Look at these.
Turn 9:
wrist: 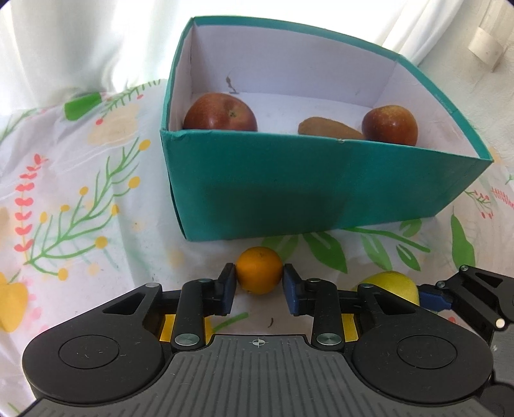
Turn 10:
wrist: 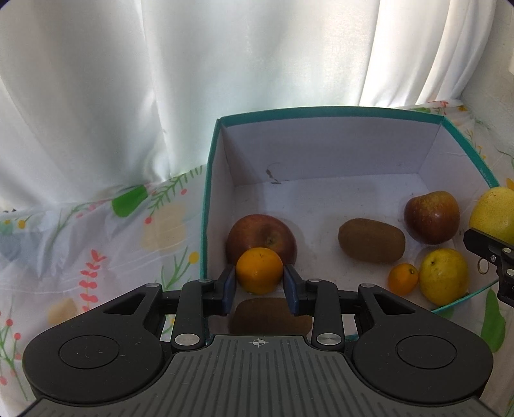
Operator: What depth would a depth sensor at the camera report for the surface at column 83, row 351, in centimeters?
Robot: 4.3 centimetres
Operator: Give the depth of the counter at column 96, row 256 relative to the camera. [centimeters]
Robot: 26.2 centimetres
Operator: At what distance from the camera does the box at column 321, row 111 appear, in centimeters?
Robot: 22.7 centimetres
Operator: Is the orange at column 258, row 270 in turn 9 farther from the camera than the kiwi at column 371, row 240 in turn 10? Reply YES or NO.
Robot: NO
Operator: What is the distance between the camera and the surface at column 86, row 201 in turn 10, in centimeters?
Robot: 27.8 centimetres
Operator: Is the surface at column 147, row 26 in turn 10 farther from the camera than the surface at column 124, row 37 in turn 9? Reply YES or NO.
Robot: NO
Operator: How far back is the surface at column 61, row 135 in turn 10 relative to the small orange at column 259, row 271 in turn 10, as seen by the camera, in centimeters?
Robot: 4.9 centimetres
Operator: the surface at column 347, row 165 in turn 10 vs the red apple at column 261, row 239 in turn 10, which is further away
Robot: the surface at column 347, row 165 in turn 10
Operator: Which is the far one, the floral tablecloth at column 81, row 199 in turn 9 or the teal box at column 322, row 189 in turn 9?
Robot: the floral tablecloth
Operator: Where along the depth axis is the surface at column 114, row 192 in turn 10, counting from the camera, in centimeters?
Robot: 29.1 centimetres
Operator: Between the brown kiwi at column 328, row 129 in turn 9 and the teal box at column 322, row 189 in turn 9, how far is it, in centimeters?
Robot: 11.3 centimetres
